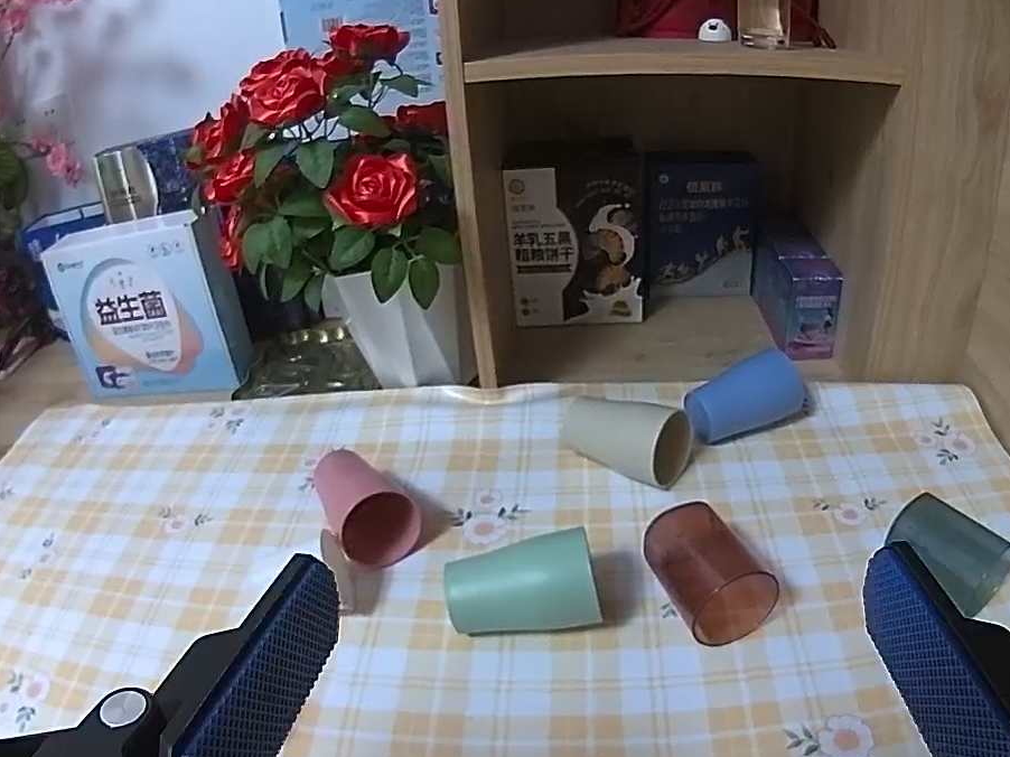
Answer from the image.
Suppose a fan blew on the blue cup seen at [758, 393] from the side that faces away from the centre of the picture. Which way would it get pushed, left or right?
left

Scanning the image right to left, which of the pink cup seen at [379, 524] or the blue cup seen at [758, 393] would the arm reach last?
the pink cup

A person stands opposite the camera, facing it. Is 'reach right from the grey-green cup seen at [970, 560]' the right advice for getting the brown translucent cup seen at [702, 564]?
yes

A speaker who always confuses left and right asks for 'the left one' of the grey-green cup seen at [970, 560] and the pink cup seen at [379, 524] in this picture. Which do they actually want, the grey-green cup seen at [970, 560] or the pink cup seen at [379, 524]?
the grey-green cup

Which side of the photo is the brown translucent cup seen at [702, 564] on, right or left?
right

